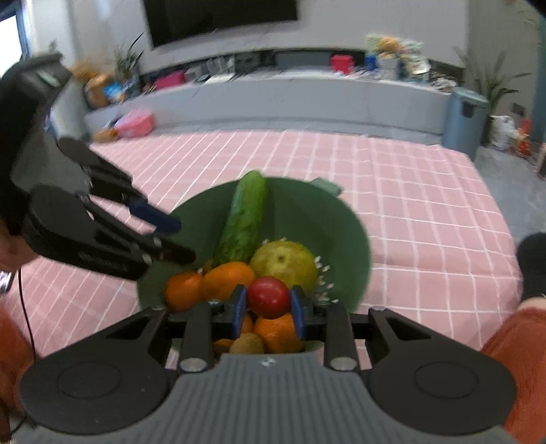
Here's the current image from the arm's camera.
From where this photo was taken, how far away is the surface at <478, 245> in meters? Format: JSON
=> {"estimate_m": 0.26}
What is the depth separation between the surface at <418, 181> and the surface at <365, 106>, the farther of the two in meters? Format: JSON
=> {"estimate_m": 1.04}
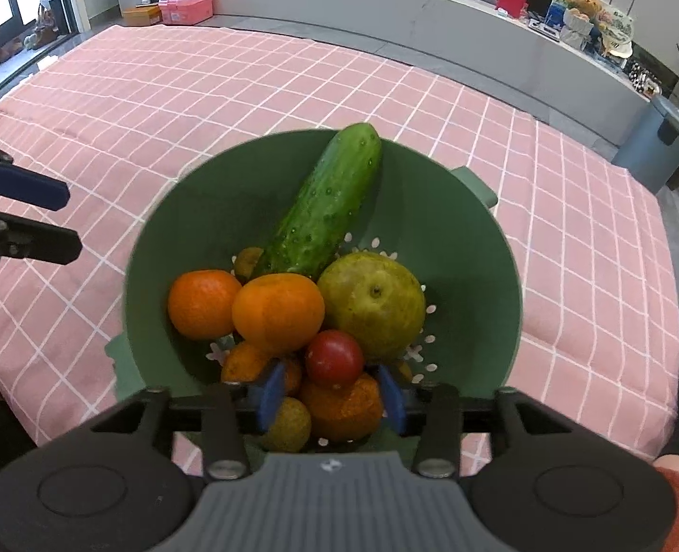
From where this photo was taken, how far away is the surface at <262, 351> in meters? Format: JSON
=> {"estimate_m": 0.16}
